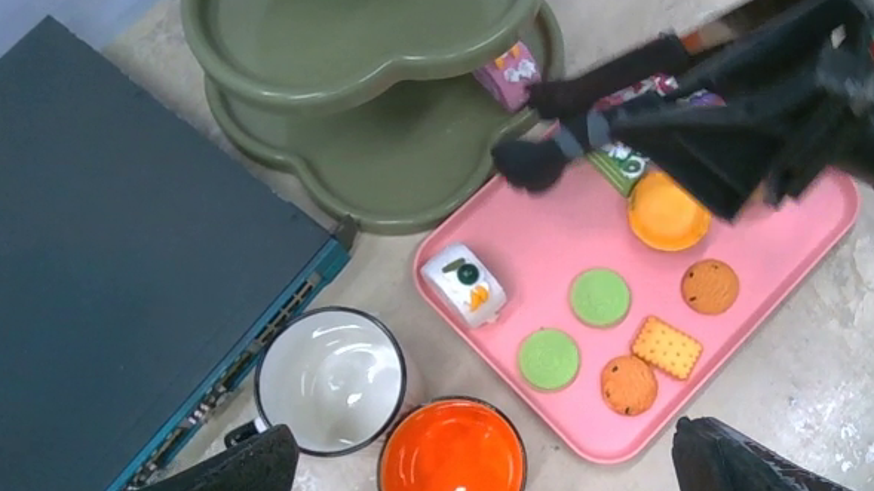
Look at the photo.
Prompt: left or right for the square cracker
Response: That's right.

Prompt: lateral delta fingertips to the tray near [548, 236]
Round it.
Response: Roughly 0.02 metres right.

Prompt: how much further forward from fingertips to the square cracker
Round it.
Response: 0.22 metres along the approach axis.

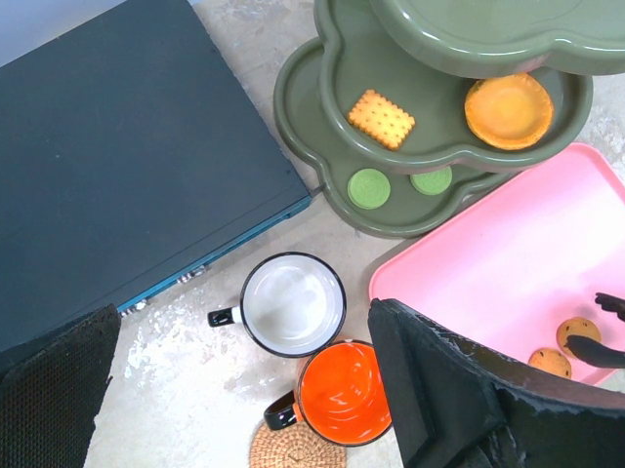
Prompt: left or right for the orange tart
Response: That's right.

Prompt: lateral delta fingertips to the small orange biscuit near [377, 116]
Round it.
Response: Roughly 0.09 metres right.

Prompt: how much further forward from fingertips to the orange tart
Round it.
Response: 0.20 metres along the approach axis.

